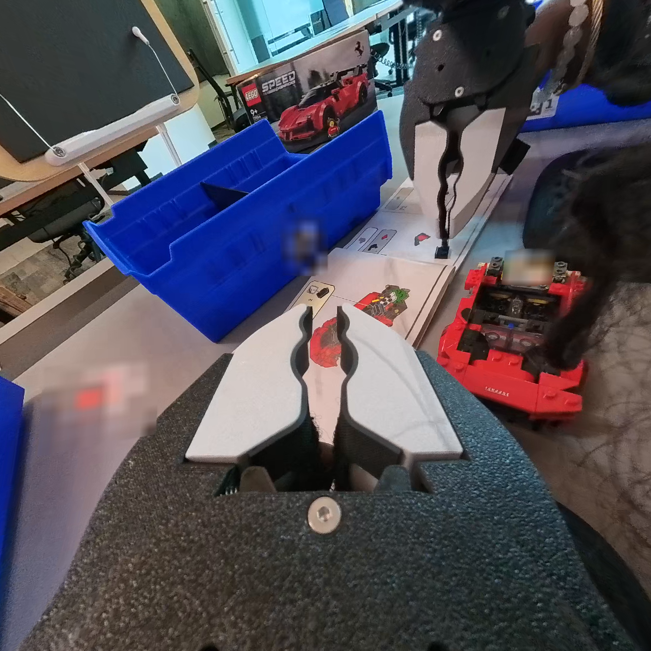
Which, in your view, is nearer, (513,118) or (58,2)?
(513,118)

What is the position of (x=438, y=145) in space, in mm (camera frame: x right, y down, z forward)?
(91, -145, 220)

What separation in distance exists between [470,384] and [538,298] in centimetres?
10.4

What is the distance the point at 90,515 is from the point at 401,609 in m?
0.246

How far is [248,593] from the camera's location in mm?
41

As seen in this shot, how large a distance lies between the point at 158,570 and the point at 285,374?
5.1 cm

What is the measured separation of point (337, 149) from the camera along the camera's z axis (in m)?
0.259

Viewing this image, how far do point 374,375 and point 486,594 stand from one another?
2.03 inches

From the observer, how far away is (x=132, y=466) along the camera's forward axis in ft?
0.204

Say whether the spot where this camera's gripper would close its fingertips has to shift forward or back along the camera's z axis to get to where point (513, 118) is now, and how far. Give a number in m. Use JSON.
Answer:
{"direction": "forward", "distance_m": 0.047}

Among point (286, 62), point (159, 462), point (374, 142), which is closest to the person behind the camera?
point (159, 462)

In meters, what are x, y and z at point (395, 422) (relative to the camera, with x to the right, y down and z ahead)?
(0.018, 0.025, 0.071)

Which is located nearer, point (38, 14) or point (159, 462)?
point (159, 462)

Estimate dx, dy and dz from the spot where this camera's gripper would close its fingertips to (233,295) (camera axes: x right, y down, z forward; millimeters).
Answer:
(-87, -20, 113)

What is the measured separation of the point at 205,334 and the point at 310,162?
0.606ft

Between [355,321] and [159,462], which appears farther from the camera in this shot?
[355,321]

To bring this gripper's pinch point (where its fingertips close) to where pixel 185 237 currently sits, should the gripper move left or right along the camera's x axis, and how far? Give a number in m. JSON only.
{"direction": "left", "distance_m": 0.102}

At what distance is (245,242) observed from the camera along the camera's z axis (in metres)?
0.239

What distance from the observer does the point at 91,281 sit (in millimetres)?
464

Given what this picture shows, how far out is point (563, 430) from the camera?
14.6 cm

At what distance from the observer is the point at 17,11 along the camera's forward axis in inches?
12.90

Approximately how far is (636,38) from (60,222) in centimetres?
208.2

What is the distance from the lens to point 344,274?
276mm

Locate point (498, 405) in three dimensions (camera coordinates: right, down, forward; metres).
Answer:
(0.099, 0.046, 0.157)

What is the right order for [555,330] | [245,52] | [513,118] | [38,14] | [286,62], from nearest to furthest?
[555,330]
[513,118]
[38,14]
[286,62]
[245,52]

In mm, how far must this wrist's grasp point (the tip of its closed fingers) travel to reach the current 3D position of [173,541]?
111

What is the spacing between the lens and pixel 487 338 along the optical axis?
6.36 inches
